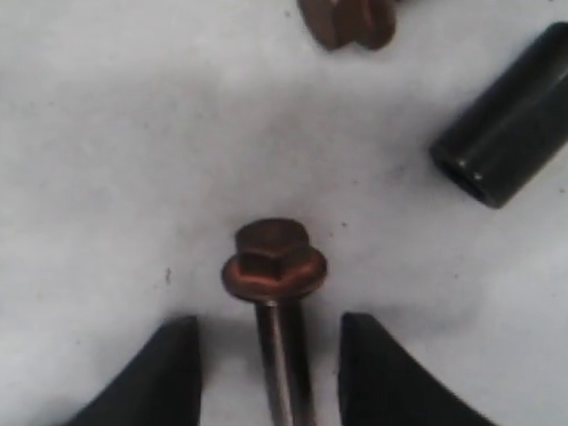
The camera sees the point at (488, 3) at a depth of 0.120 m.
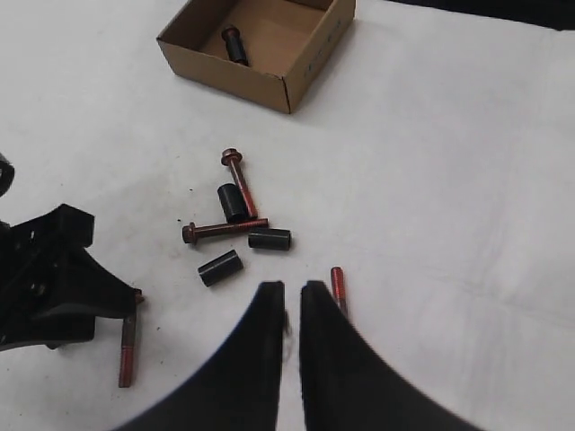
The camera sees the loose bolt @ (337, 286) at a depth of 0.354 m.
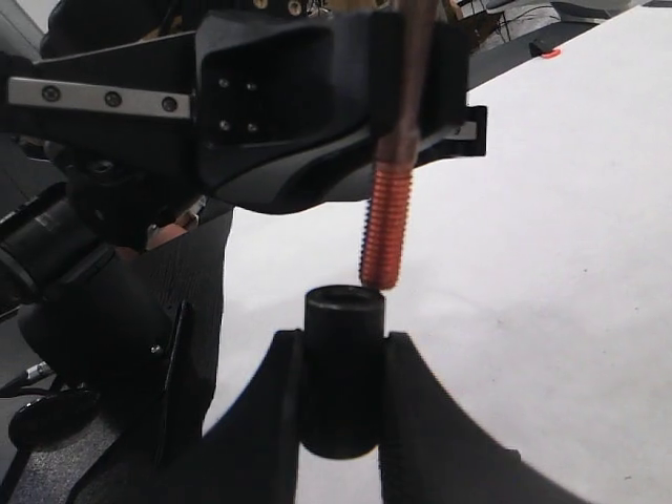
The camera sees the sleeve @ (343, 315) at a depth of 0.109 m.
